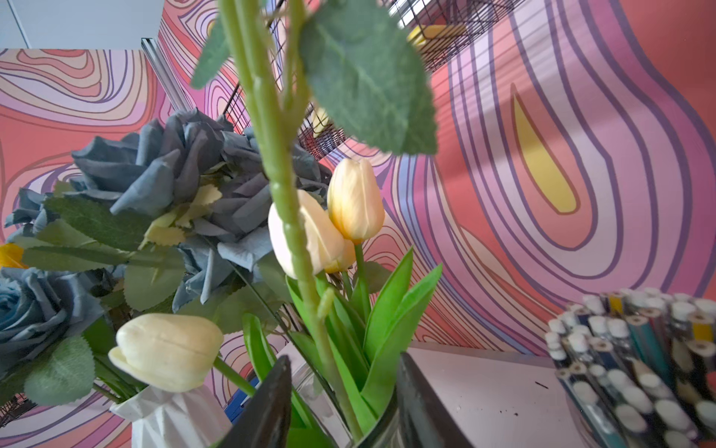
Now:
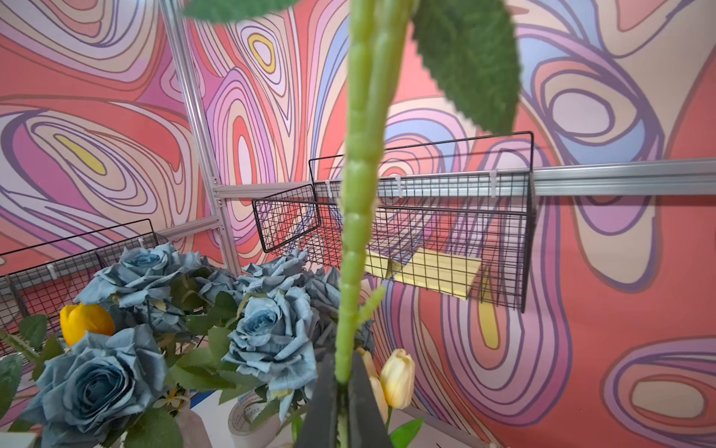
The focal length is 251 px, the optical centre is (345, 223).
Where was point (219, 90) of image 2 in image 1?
[205, 100]
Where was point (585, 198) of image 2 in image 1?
out of view
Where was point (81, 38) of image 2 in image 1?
[85, 99]
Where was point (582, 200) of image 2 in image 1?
out of view
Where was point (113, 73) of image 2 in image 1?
[116, 120]
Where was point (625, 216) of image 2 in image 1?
out of view
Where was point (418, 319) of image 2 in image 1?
[455, 224]
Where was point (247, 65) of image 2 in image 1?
hidden
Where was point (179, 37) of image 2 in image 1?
[164, 72]
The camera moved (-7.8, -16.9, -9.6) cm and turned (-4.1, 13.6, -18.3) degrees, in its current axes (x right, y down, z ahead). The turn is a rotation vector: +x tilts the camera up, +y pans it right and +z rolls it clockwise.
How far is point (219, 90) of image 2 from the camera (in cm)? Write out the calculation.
In image 1: (205, 100)
Lens distortion: small, but non-square pixels can throw off triangulation
Estimated depth ~ 67.7 cm
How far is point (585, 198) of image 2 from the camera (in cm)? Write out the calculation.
In image 1: out of view, so can't triangulate
Estimated depth ~ 31.5 cm
